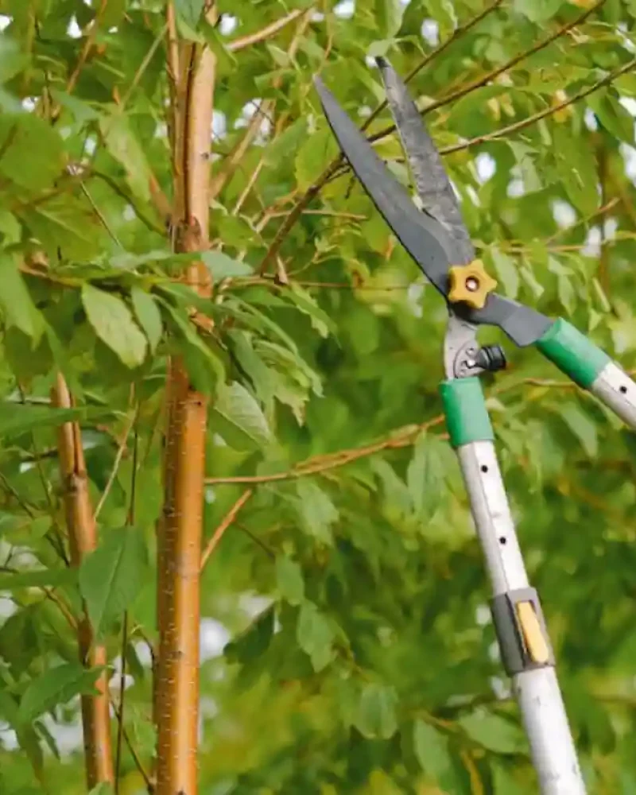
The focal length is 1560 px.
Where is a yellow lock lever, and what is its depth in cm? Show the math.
Position in the image: (533, 634)
Edge pixels: (521, 602), (543, 664)
Apparent size = √((543 - 521)² + (664 - 602)²) = 66 px
Actual size ≈ 5.8 cm
Distance = focal length × actual size / apparent size = 1560 × 5.8 / 66 = 137.1 cm
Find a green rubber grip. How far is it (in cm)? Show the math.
Position in the image: (466, 412)
Edge pixels: (456, 378), (474, 441)
Apparent size = √((474 - 456)² + (441 - 378)²) = 66 px
Actual size ≈ 6.0 cm
Distance = focal length × actual size / apparent size = 1560 × 6.0 / 66 = 141.8 cm
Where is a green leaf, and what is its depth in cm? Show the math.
Position in the image: (113, 575)
Edge pixels: (94, 631), (130, 527)
Apparent size = √((130 - 94)² + (631 - 527)²) = 110 px
Actual size ≈ 10.4 cm
Distance = focal length × actual size / apparent size = 1560 × 10.4 / 110 = 147.5 cm
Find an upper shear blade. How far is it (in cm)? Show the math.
Position in the image: (391, 197)
Edge pixels: (315, 79), (447, 292)
Apparent size = √((447 - 315)² + (292 - 79)²) = 251 px
Actual size ≈ 23.9 cm
Distance = focal length × actual size / apparent size = 1560 × 23.9 / 251 = 148.5 cm
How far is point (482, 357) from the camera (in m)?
1.472
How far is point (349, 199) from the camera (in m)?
1.749
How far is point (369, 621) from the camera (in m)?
2.096
